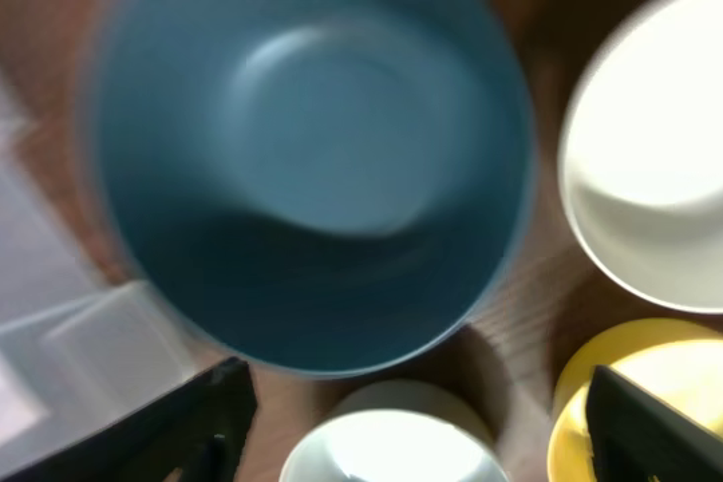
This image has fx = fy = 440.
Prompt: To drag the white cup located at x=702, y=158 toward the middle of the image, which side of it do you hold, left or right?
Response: Left

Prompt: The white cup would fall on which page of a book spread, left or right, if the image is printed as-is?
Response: Right

